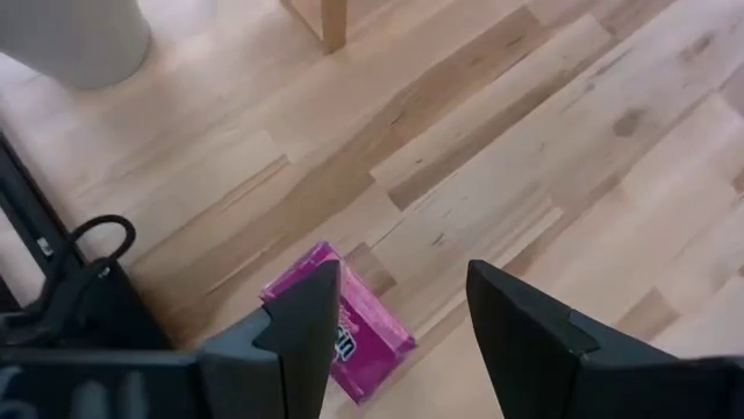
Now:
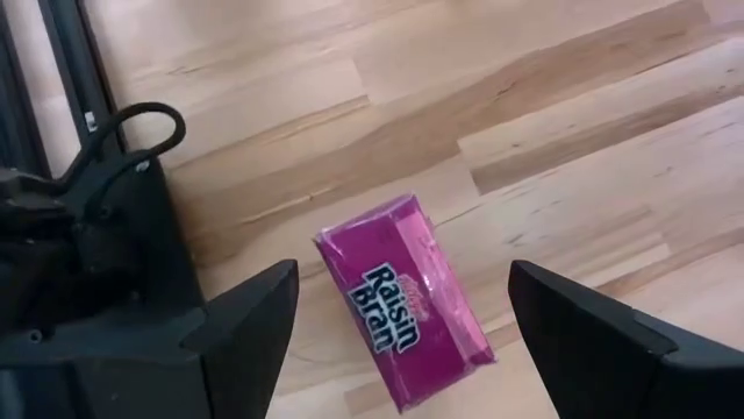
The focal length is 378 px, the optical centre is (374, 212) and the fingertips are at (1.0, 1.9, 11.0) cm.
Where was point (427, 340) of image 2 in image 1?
[362, 345]
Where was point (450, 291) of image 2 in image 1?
[370, 303]
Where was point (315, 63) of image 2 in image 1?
[232, 141]
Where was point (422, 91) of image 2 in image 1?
[330, 139]
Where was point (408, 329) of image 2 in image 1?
[346, 342]
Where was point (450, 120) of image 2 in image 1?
[359, 157]
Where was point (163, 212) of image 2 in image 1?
[133, 306]
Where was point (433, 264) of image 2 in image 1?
[353, 288]
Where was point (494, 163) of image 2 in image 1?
[405, 181]
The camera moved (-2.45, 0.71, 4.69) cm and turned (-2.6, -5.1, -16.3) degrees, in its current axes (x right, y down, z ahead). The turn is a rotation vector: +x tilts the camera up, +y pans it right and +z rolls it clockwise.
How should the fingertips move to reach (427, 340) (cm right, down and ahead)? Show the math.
Same point in image 1: (362, 345)
Lens distortion: small
With the camera's turn undone = (362, 345) rotated by (2.6, 5.1, 16.3) degrees = (361, 322)
Disparity in x = 361 - 427 = -66 px
Pixels from centre = 361 - 374 = -13 px
Depth = (focal length * move right - pixels from centre * move ahead) / disparity = (378 * (-2.45) - (-13) * 4.69) / (-66) = (-926.1 - (-60.97)) / (-66) = -865.13 / (-66) = 13.1 cm
Right of the camera = (x - centre x) * depth / focal length = (427 - 374) * 13.1 / 378 = 1.8 cm
Down from the camera = (y - centre y) * depth / focal length = (340 - 212) * 13.1 / 378 = 4.4 cm
Offset = (right, down, depth) - fingertips = (1.8, 4.4, 13.1) - (1.0, 1.9, 11.0) = (0.8, 2.5, 2.1) cm
Is that point where the fingertips would close? no
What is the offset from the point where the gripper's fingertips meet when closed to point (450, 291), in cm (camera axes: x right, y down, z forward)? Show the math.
Same point in image 1: (370, 303)
Lens distortion: small
With the camera's turn undone = (370, 303) rotated by (2.6, 5.1, 16.3) degrees = (380, 285)
Disparity in x = 380 - 450 = -70 px
Pixels from centre = 380 - 374 = 6 px
Depth = (focal length * move right - pixels from centre * move ahead) / disparity = (378 * (-2.45) - 6 * 4.69) / (-70) = (-926.1 - 28.14) / (-70) = -954.24 / (-70) = 13.6 cm
Right of the camera = (x - centre x) * depth / focal length = (450 - 374) * 13.6 / 378 = 2.7 cm
Down from the camera = (y - centre y) * depth / focal length = (291 - 212) * 13.6 / 378 = 2.8 cm
Offset = (right, down, depth) - fingertips = (2.7, 2.8, 13.6) - (1.0, 1.9, 11.0) = (1.7, 0.9, 2.6) cm
Is that point where the fingertips would close? no
